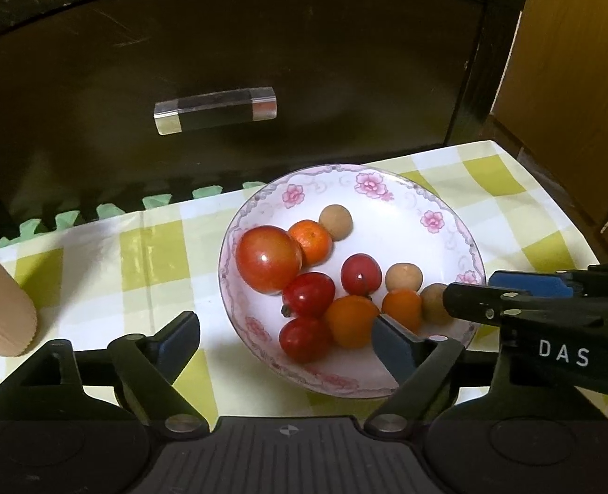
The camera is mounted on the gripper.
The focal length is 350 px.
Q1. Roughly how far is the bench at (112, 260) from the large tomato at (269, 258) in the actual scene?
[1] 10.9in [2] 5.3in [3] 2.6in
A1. 2

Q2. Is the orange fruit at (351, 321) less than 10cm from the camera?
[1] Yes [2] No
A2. 2

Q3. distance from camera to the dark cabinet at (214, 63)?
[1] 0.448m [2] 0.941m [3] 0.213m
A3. 3

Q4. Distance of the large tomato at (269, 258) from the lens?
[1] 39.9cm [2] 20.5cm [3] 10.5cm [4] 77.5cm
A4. 2

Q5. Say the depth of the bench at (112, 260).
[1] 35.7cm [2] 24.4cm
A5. 2

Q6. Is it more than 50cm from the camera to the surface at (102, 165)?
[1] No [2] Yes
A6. 1

